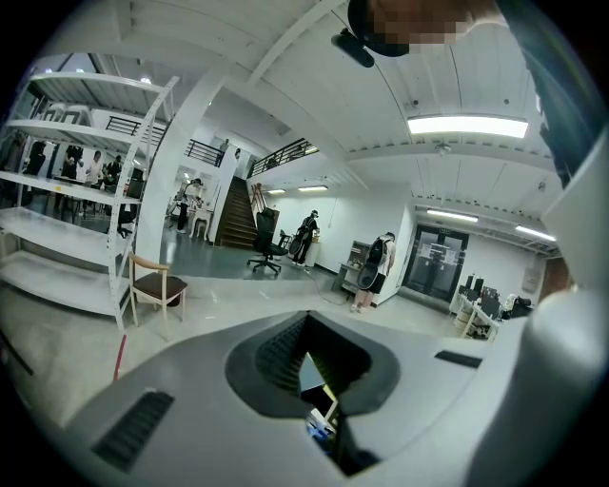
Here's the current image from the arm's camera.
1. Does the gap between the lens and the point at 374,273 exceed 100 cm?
yes
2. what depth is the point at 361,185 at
~342.3 cm
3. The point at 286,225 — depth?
~508.9 cm
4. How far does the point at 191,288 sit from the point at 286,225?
~396.0 cm
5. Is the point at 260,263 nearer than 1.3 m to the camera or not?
no
